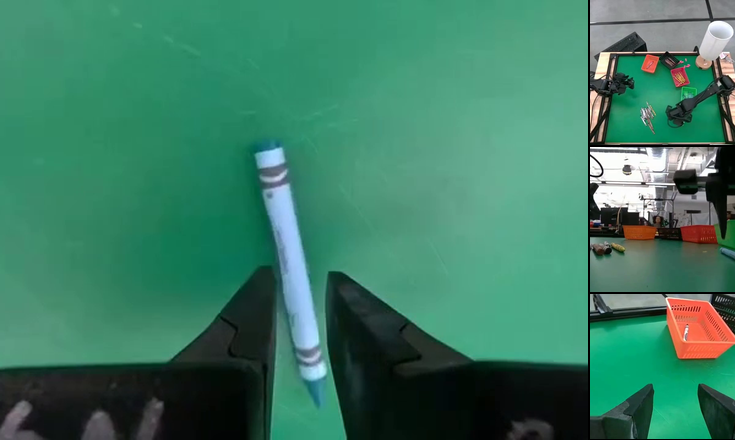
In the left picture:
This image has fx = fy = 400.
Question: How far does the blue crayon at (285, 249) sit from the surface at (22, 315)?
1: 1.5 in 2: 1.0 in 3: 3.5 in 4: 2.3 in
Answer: 3: 3.5 in

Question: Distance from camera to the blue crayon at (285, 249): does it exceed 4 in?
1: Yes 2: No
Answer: 1: Yes

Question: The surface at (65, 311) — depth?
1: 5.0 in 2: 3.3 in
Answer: 1: 5.0 in

